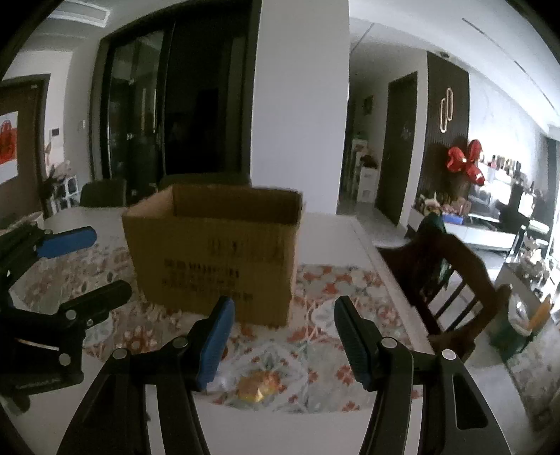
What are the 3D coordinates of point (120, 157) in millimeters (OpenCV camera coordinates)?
(-1409, -643, 1491)

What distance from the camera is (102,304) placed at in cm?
9.1

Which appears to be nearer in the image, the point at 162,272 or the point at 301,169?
the point at 162,272

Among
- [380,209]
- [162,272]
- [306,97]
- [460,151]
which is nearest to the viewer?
[162,272]

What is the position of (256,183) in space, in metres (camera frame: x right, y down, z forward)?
(-0.155, -0.293, 1.432)

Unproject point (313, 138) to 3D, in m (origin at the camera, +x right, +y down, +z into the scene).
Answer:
(0.210, -0.569, 1.298)

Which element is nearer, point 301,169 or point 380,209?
point 301,169

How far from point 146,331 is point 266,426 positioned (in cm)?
20.4

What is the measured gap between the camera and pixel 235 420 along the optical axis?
14.9cm

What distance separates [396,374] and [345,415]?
0.177 meters

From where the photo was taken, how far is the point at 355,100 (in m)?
3.563

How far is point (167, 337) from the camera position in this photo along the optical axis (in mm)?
238

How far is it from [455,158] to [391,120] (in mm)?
1306

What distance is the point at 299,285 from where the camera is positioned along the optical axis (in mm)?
361

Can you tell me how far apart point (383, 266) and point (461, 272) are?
202 millimetres

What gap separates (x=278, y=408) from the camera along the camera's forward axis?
167 mm

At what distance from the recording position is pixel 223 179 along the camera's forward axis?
730 millimetres

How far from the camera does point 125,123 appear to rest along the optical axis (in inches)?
53.91

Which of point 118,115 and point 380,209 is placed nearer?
point 118,115

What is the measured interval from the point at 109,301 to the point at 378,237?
251.9 centimetres

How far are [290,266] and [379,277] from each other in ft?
0.804

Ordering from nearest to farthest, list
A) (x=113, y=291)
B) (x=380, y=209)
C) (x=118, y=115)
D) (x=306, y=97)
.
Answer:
(x=113, y=291) → (x=306, y=97) → (x=118, y=115) → (x=380, y=209)

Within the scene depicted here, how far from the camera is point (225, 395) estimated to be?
6.93 inches
